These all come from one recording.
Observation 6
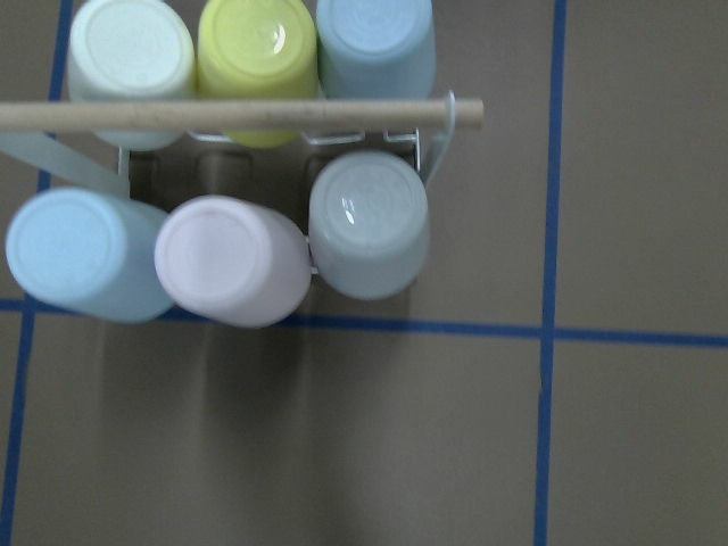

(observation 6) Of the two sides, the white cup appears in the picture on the left.
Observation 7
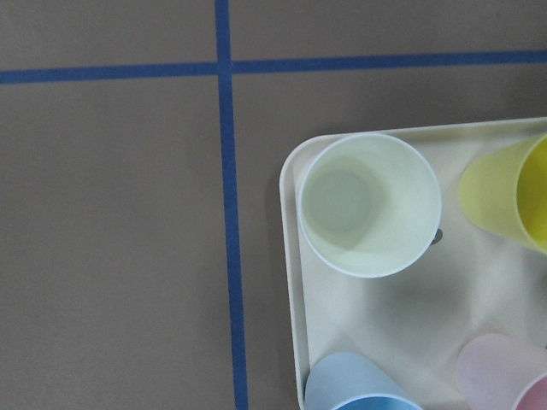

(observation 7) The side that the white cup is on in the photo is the right.
